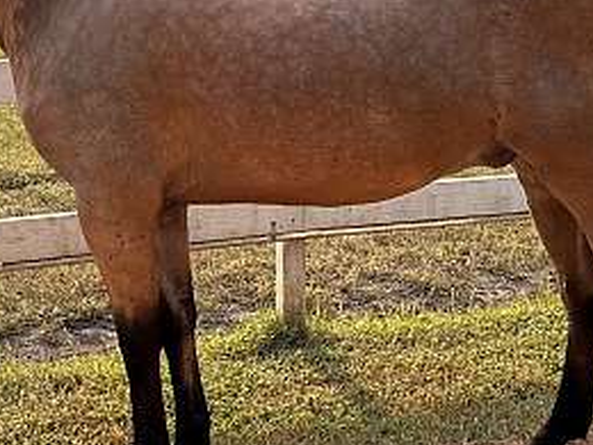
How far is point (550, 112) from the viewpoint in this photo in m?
2.77

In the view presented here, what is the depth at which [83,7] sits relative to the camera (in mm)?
2912

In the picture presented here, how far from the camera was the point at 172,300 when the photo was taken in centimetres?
329

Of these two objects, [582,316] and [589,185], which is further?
[582,316]

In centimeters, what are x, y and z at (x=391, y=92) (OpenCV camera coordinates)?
(25, -34, 283)

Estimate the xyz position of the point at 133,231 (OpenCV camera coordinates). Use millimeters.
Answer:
(-437, 23, 2946)

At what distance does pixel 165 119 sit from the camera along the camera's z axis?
290cm

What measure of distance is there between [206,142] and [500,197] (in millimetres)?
2081

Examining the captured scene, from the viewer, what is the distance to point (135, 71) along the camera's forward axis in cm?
286

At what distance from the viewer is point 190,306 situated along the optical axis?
335 cm

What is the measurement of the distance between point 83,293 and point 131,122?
2.43 metres

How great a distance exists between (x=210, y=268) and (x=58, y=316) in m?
0.90

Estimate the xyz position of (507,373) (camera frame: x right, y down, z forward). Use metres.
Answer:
(0.78, 0.55, 4.15)

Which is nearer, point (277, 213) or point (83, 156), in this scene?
point (83, 156)

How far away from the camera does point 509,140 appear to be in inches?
113

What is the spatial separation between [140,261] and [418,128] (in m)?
0.83

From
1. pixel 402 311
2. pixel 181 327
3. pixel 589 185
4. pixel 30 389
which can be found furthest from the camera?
pixel 402 311

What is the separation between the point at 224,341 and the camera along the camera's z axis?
4461 millimetres

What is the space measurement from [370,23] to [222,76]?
16.2 inches

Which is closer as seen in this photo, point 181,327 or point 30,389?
point 181,327

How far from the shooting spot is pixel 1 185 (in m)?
7.17

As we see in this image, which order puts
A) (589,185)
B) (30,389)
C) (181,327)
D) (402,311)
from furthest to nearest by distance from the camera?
(402,311) > (30,389) > (181,327) > (589,185)

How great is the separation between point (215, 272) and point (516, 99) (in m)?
2.88
